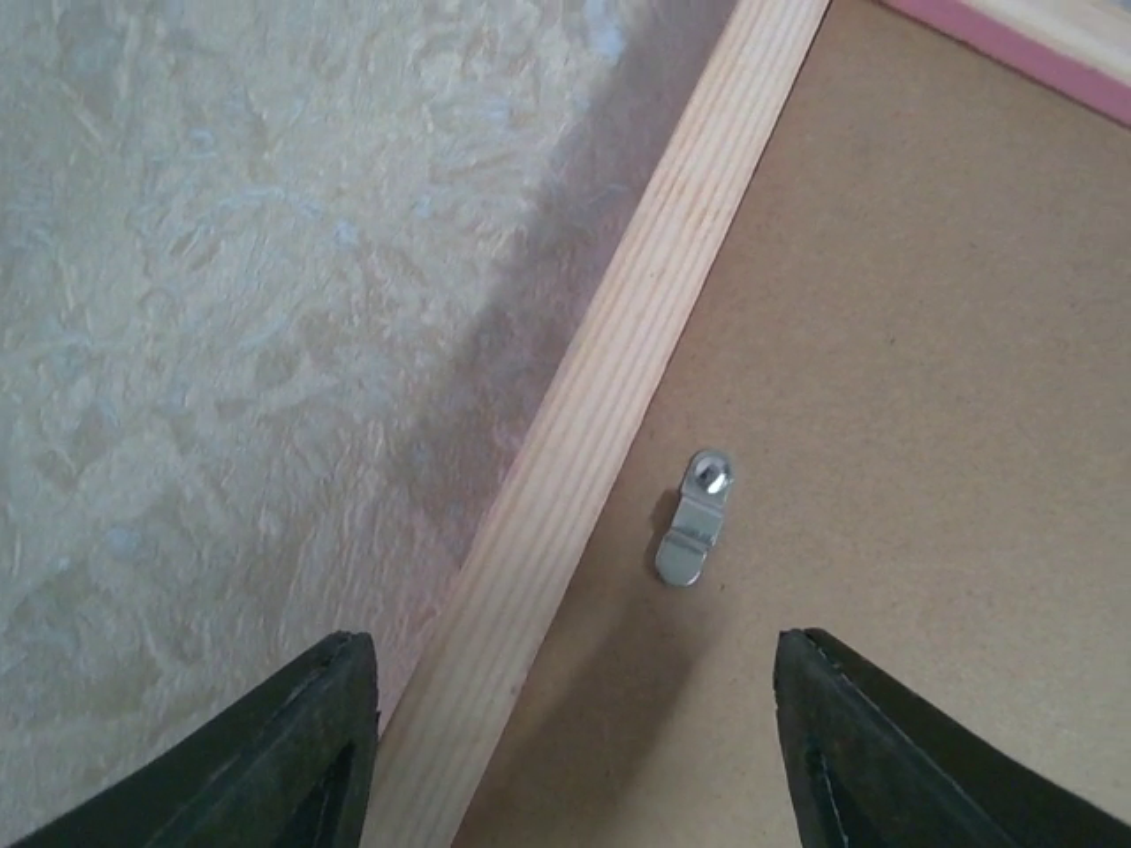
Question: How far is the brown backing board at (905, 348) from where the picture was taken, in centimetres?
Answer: approx. 13.5 cm

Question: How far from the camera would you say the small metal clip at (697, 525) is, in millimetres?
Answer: approx. 122 mm

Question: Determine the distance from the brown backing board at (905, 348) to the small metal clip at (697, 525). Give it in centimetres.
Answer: approx. 5.6 cm

